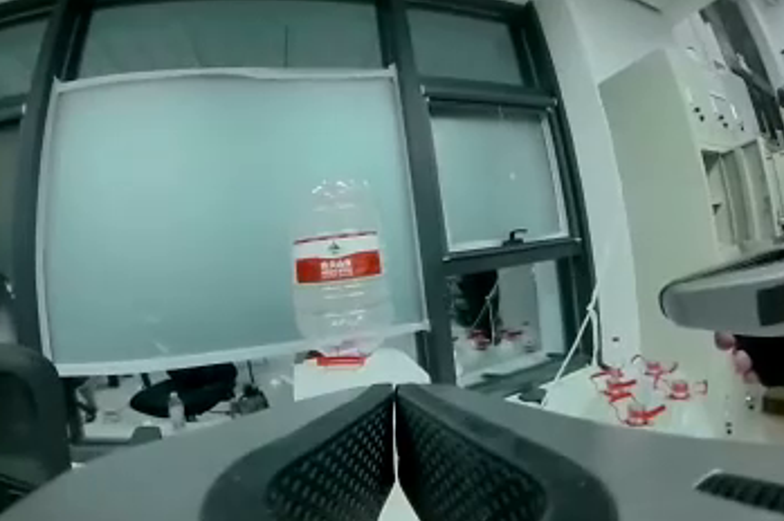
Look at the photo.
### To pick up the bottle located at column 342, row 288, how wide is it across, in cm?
20.0

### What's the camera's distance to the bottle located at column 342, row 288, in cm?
71.4

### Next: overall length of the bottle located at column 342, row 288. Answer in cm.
39.9

